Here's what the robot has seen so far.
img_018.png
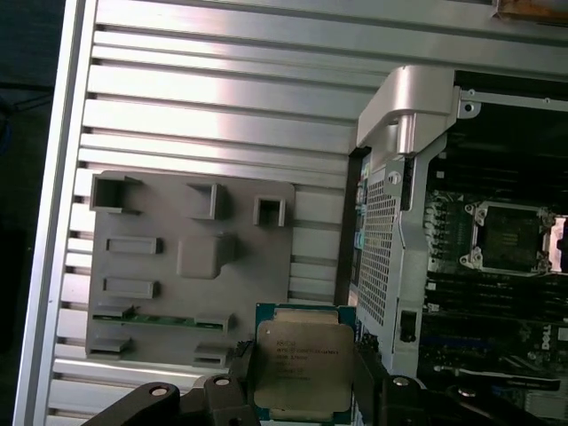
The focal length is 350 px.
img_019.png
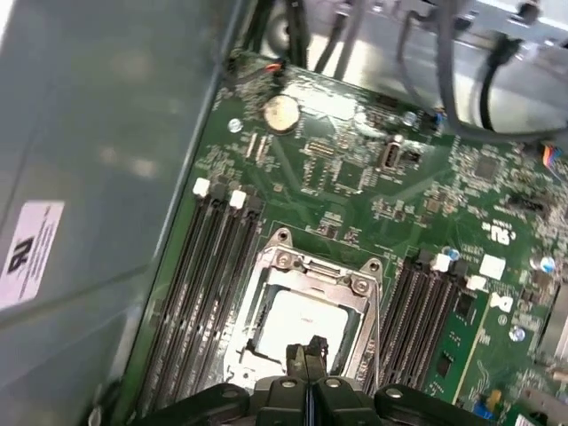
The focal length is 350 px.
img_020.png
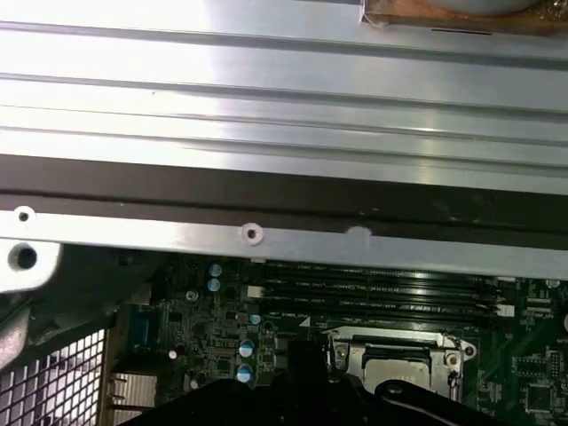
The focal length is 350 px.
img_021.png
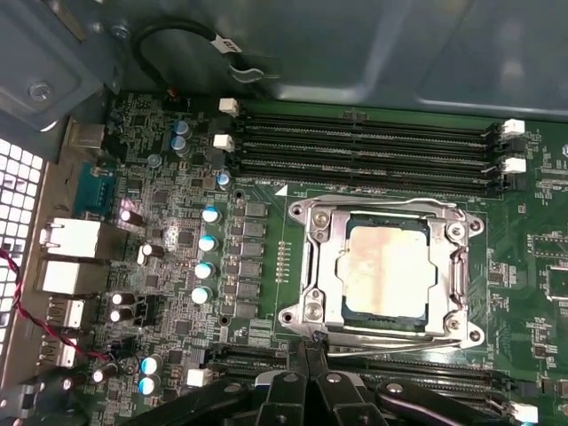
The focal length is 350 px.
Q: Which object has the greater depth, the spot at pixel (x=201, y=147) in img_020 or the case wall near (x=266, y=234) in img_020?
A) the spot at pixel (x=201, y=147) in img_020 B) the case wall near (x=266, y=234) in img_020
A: A
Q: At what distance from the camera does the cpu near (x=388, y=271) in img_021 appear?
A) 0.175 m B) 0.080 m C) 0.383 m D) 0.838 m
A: A
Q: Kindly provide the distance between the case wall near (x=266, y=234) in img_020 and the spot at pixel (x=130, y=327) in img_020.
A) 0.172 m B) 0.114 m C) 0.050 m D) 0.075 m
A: A
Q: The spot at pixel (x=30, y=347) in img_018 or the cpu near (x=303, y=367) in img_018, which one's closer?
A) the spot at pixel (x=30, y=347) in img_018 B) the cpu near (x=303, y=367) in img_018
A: B
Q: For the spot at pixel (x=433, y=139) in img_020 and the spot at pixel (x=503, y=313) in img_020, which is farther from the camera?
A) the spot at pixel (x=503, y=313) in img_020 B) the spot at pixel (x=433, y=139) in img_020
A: B
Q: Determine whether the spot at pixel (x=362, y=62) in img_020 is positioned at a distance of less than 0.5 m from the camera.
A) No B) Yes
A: B
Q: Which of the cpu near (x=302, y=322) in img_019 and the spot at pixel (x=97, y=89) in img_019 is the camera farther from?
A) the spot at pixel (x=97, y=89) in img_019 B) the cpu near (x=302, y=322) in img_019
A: B
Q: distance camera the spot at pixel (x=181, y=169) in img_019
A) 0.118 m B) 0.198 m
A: B
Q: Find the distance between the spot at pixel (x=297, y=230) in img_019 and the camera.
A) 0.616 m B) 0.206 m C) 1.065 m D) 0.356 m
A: B
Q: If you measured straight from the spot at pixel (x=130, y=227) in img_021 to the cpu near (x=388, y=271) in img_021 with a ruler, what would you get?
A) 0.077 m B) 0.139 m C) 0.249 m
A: B
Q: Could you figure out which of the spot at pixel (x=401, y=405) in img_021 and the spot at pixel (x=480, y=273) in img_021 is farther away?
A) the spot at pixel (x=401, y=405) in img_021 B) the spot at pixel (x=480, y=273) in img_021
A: B
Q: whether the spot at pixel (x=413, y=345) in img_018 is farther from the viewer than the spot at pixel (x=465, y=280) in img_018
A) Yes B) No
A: B
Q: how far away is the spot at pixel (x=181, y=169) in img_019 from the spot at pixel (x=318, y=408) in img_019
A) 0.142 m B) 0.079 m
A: A
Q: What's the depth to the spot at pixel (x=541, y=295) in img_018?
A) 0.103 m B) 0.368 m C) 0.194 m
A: B
